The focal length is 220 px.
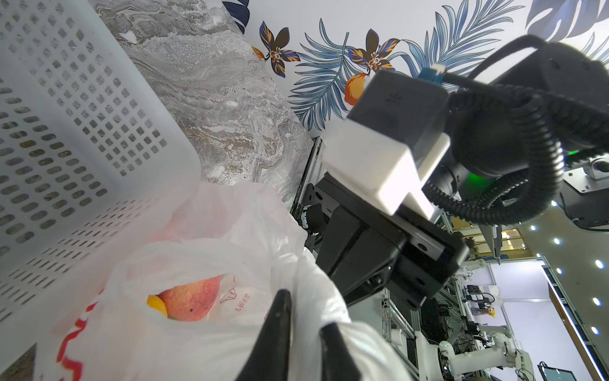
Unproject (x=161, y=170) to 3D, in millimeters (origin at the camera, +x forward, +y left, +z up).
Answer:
(233, 154, 20)

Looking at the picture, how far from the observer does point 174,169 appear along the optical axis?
228 mm

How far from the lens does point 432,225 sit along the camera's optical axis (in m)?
0.144

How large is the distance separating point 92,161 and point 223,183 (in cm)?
17.0

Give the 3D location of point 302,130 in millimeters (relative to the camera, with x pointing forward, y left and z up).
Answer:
(665, 8, 174)

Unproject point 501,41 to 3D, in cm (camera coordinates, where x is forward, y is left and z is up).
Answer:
(48.1, -44.3, 31.4)

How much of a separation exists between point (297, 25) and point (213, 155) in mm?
423

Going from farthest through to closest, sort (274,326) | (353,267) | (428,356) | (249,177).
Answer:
(428,356) → (249,177) → (353,267) → (274,326)

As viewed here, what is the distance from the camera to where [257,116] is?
19.76 inches

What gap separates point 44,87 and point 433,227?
369 millimetres

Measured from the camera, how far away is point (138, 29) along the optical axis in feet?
1.039

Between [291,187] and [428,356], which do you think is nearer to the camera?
[291,187]

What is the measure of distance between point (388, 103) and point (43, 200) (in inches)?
11.94

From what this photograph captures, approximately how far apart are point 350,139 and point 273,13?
0.635 metres

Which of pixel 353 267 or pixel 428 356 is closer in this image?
pixel 353 267

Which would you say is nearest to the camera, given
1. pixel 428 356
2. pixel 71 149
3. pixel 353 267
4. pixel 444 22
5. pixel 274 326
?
pixel 274 326

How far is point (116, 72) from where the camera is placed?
7.67 inches

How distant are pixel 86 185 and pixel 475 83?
33.8 cm

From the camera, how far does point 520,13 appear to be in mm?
445

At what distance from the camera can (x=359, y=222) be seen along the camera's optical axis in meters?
0.154

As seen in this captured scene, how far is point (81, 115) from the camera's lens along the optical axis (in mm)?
218

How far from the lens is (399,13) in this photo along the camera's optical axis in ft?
1.603

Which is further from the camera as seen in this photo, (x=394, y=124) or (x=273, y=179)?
(x=273, y=179)
